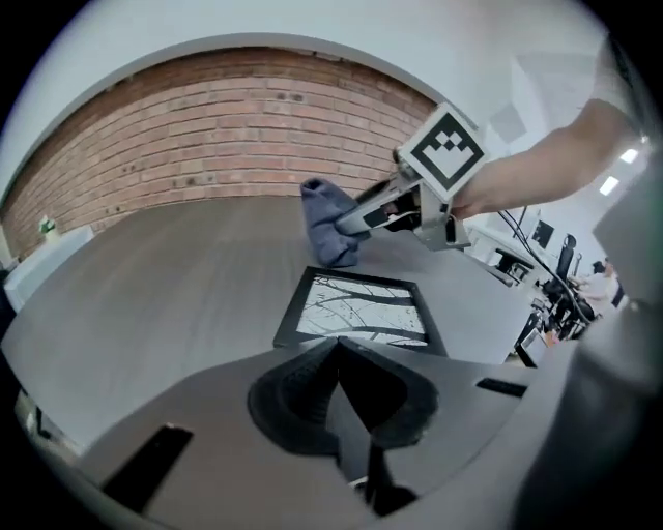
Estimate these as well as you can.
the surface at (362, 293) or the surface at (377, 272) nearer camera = surface at (362, 293)
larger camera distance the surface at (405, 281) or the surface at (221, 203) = surface at (221, 203)
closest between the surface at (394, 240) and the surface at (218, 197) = surface at (394, 240)
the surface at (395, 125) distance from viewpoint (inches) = 24.7
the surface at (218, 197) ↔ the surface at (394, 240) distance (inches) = 29.1
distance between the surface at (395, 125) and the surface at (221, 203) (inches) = 35.4
